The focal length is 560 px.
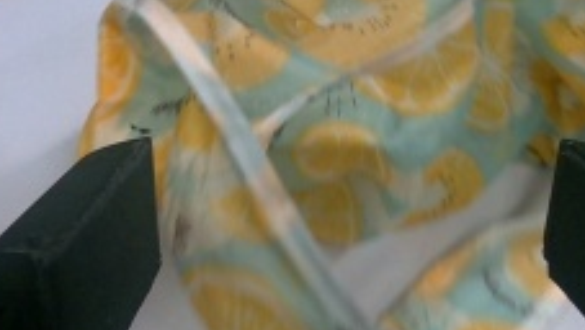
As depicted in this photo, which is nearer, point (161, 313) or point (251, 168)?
point (251, 168)

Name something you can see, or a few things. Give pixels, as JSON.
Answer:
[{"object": "pale hem band", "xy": [251, 163]}]

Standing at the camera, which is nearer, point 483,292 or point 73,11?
point 483,292

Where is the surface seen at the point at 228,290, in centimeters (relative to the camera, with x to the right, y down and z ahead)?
(-1.9, 3.7, 16.8)

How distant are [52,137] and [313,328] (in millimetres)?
171

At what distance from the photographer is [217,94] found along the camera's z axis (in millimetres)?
168

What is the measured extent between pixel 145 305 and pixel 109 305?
151 millimetres

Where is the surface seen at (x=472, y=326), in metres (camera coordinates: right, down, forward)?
(0.070, 0.062, 0.218)

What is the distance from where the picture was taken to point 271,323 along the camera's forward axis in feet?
0.541

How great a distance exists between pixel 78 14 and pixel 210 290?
22.2cm

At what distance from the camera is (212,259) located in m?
0.168

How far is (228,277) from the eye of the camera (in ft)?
0.551

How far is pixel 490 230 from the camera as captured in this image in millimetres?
244

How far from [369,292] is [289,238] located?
0.077 m

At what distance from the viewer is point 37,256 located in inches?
2.39

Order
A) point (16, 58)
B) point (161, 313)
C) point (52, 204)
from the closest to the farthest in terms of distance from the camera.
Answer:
point (52, 204), point (161, 313), point (16, 58)

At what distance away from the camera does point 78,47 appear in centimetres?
30.6

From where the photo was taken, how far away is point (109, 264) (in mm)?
73
